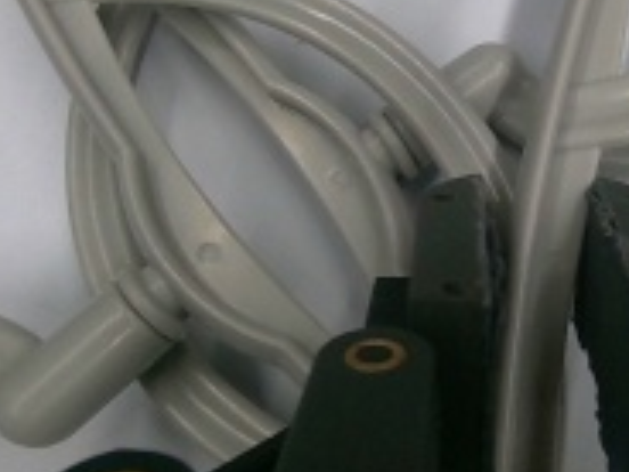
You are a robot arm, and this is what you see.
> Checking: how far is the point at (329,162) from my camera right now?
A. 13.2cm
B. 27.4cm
A. 13.2cm
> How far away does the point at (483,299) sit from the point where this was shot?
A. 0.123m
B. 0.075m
B. 0.075m
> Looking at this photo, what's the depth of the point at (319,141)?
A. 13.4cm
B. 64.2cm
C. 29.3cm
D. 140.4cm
A. 13.4cm
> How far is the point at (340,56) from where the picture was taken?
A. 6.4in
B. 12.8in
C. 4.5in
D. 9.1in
C. 4.5in
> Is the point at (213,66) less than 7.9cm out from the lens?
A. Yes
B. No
B. No
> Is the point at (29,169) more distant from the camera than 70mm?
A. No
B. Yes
B. Yes
